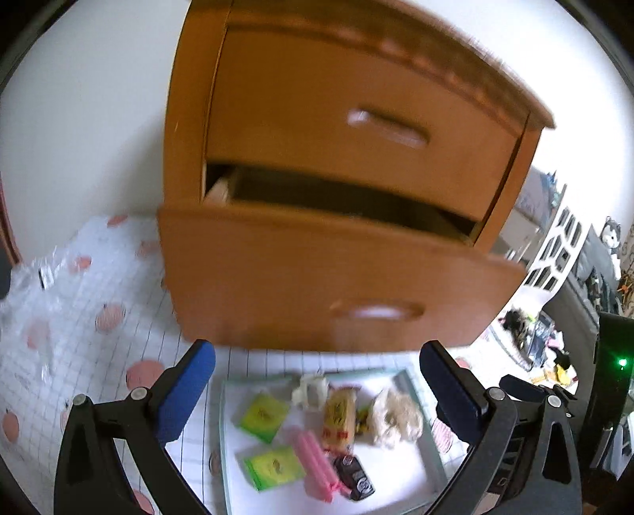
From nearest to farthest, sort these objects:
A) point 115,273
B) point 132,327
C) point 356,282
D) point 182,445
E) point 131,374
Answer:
1. point 356,282
2. point 182,445
3. point 131,374
4. point 132,327
5. point 115,273

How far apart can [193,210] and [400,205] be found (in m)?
0.445

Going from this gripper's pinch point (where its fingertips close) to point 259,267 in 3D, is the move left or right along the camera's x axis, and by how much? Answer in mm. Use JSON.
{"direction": "left", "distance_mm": 40}

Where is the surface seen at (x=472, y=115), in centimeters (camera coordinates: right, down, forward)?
(18.6, -18.6, 19.9)

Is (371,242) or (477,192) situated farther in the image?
(477,192)

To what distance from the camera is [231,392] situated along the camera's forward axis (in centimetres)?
30.1

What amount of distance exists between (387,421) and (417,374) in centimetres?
14.7

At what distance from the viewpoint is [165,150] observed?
19.5 cm

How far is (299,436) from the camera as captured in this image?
263 mm

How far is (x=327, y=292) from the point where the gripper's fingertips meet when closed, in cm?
6.7

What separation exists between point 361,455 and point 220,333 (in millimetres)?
255

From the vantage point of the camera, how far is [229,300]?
0.620 feet

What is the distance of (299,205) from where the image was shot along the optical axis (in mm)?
385

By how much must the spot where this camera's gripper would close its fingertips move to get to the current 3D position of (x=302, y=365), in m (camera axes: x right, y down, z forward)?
(-0.022, 0.114, 0.240)

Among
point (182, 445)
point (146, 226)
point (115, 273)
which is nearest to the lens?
point (182, 445)

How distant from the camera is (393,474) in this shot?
244mm

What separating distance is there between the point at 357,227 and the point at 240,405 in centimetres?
28.4

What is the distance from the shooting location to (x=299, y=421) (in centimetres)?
29.3

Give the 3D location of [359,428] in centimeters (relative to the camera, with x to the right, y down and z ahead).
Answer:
(5.8, 20.8, 27.2)

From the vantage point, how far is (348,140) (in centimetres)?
22.3

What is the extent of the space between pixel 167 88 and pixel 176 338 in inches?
23.39

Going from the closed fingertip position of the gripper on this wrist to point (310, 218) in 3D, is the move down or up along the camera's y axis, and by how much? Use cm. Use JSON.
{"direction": "up", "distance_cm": 7.0}

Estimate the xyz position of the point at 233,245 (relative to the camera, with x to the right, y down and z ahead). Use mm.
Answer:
(-55, -18, 157)

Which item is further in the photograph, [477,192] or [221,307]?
[477,192]

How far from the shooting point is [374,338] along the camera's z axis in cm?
24.6

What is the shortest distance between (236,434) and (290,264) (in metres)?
0.250
